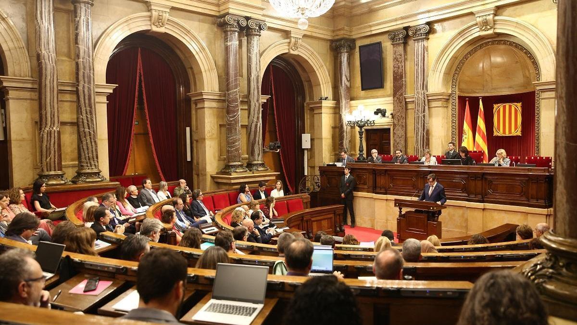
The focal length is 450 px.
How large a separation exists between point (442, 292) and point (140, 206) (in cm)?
650

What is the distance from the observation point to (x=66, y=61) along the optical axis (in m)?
8.68

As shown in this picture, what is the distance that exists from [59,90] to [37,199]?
246 cm

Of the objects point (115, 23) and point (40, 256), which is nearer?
point (40, 256)

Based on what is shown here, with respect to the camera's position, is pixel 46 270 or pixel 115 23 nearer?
pixel 46 270

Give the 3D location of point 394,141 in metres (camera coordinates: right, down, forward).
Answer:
(2.94, -0.58, 12.54)

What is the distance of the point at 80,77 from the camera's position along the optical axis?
28.1 feet

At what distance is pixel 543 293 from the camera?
204 centimetres

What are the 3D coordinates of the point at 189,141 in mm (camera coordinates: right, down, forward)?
(-2506, -522, 11352)

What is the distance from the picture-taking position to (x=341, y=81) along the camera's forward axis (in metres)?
13.5

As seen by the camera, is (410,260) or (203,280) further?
(410,260)

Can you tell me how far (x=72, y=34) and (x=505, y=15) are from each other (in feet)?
30.9

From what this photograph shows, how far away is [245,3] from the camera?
10961 mm

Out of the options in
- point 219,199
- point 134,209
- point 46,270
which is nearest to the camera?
point 46,270

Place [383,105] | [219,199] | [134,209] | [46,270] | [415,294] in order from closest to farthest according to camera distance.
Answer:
[415,294] < [46,270] < [134,209] < [219,199] < [383,105]

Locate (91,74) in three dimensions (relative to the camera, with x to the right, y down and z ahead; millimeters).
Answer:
(-3806, -1687, 8672)

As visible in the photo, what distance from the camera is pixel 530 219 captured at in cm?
812

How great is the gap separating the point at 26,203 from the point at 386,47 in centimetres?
973

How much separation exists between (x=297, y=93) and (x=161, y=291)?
12397 mm

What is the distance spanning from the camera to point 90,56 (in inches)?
340

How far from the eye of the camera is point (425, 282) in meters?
2.37

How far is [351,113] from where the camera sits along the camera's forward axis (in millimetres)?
13586

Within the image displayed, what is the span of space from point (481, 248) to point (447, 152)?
5763 millimetres
